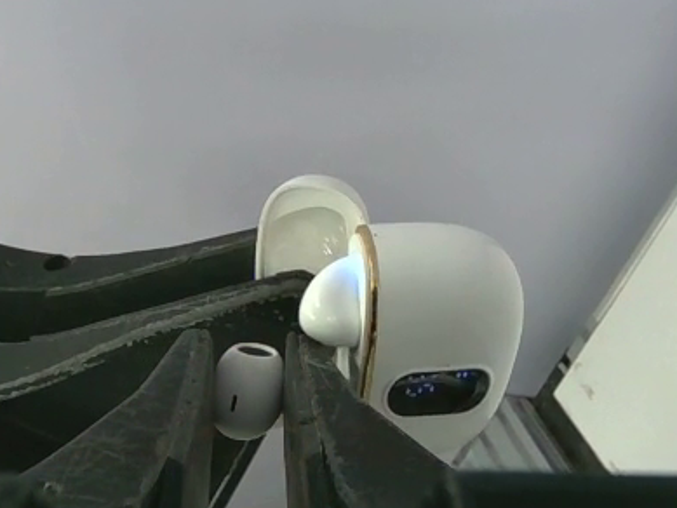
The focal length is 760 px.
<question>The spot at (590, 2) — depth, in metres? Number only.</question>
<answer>0.541</answer>
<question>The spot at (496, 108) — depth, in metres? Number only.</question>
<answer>0.562</answer>
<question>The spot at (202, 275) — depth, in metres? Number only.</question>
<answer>0.180</answer>
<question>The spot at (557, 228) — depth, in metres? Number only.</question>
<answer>0.621</answer>
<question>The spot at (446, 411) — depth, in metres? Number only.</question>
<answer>0.144</answer>
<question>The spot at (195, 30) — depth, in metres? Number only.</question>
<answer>0.489</answer>
